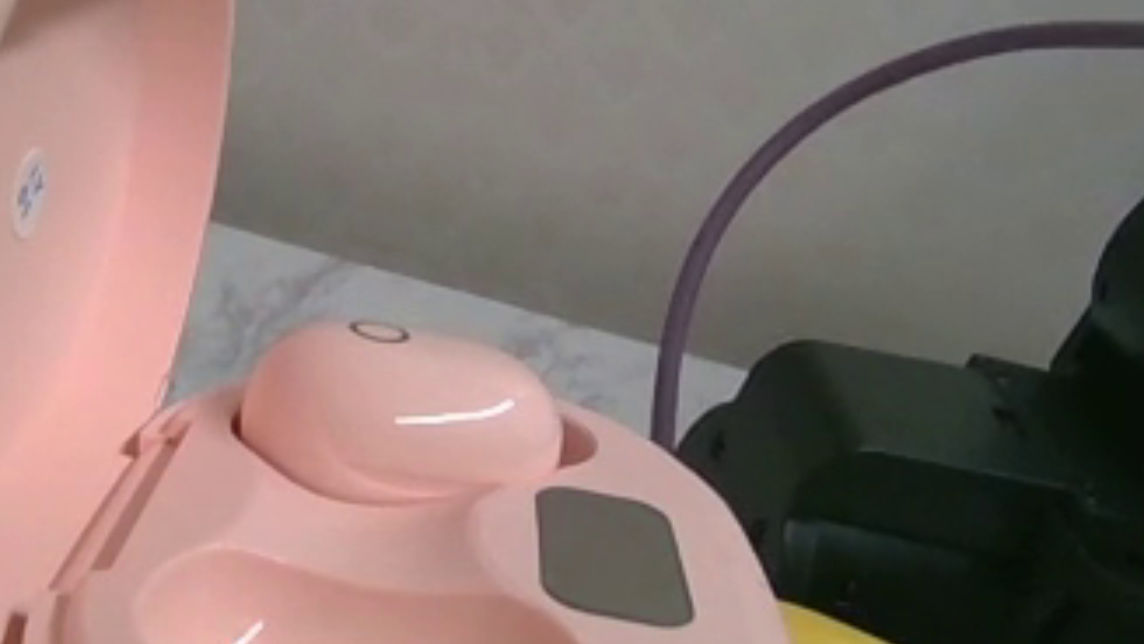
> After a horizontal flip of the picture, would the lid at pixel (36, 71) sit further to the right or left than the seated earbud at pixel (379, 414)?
Right.
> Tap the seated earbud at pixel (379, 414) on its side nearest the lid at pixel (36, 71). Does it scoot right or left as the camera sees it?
Right.
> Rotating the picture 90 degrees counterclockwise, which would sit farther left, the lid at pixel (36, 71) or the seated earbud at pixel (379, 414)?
The lid.
